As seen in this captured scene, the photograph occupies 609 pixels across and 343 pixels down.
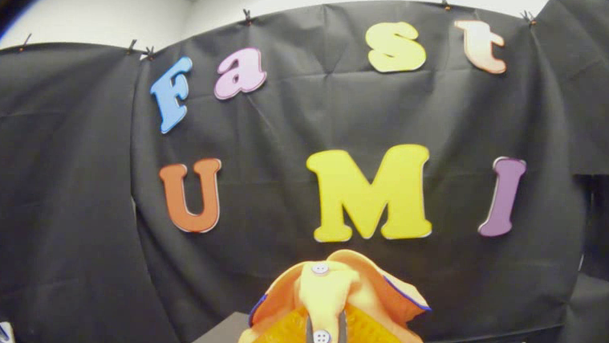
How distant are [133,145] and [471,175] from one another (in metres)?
1.351

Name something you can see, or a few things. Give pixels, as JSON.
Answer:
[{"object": "black cloth wall", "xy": [50, 232]}]

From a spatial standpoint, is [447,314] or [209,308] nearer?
[447,314]

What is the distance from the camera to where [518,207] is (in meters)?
0.618

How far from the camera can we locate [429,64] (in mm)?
701

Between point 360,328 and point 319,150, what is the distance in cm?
71.2

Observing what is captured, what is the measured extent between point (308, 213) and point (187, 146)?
0.571m

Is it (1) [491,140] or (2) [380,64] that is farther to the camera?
(2) [380,64]

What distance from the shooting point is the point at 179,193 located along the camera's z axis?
0.951 meters

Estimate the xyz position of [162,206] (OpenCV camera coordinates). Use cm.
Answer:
(-61.2, 14.7, 97.8)

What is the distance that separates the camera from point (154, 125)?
102.9 cm

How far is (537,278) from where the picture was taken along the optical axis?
1.727 ft

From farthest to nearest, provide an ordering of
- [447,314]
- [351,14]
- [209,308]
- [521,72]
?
[209,308]
[351,14]
[447,314]
[521,72]

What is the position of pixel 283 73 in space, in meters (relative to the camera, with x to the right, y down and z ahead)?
(-0.080, -0.398, 0.851)

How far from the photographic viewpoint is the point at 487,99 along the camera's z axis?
0.638 m

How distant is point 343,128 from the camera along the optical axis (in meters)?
0.776

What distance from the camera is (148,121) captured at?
1.031 m

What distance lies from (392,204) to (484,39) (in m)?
0.754
